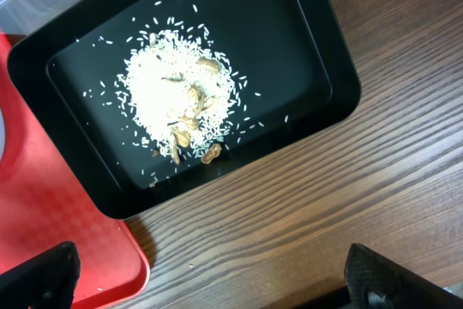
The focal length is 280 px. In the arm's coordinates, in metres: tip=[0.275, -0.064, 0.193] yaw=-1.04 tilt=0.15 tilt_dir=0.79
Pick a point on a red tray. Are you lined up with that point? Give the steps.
Red tray: pixel (32, 210)
Where the gripper would land: (220, 133)
Offset right in the picture: about -0.225 m
Offset up in the picture: about -0.100 m
Picture right, in the arm's axes = (cos(yaw), sin(yaw)) = (cos(-1.04), sin(-1.04)) = (0.506, -0.862)
Picture up, in the arm's axes = (-sin(yaw), cos(yaw)) = (0.862, 0.506)
Move = offset right * picture right + offset up * picture up = -0.225 * (0.506, -0.862) + (-0.100) * (0.862, 0.506) = (-0.200, 0.143) m
New position = tip + move = (0.275, -0.064) + (-0.200, 0.143) = (0.075, 0.079) m
Length of the move = sqrt((-0.200)^2 + 0.143^2) = 0.246 m
Lined up (within 0.02 m)? 0.246 >= 0.02, so no
